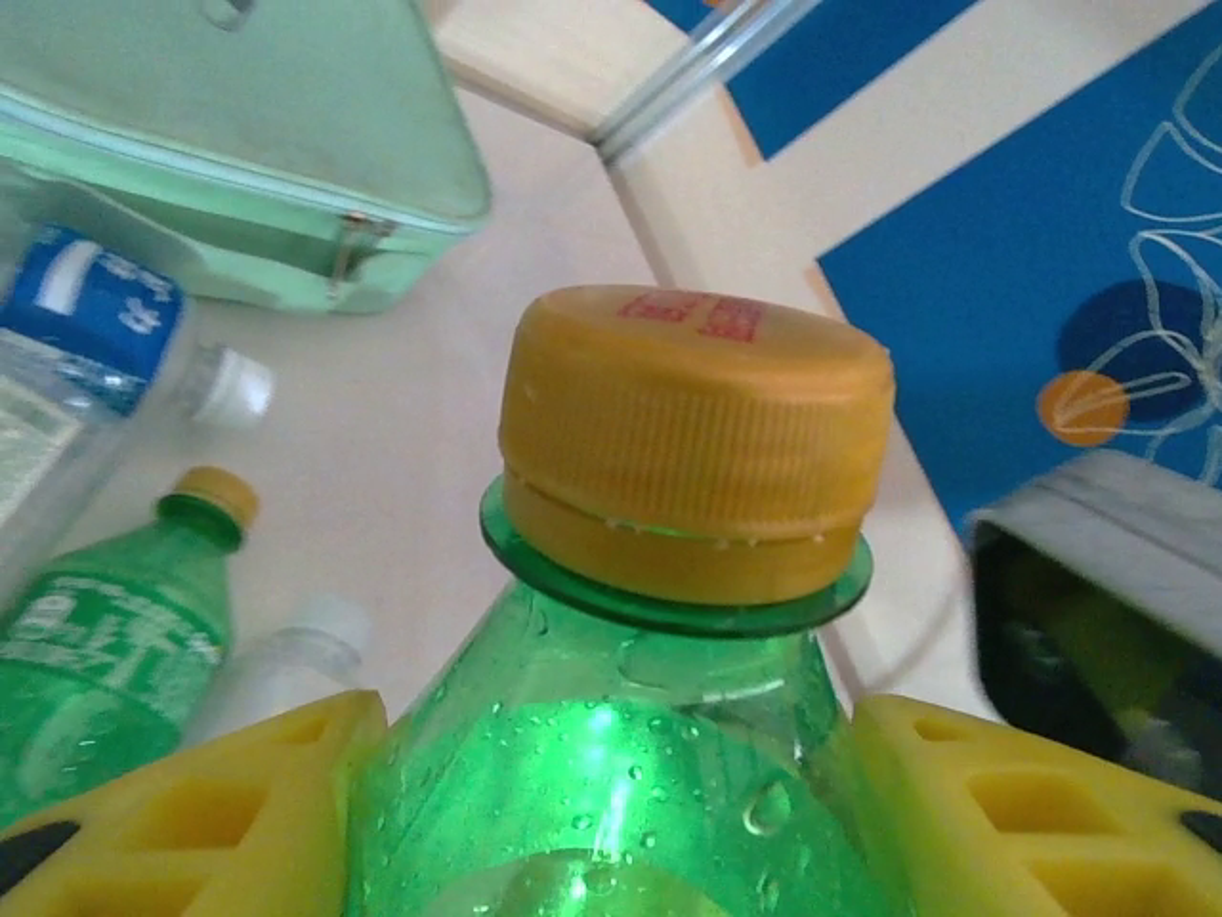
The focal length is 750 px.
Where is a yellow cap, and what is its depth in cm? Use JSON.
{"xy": [718, 421], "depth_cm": 6.4}
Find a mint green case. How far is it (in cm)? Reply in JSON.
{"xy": [273, 151], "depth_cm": 29.7}
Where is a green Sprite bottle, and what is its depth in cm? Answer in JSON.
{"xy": [631, 746], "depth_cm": 6.9}
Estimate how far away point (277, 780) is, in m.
0.071
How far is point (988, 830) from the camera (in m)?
0.062
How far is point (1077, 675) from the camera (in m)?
0.109
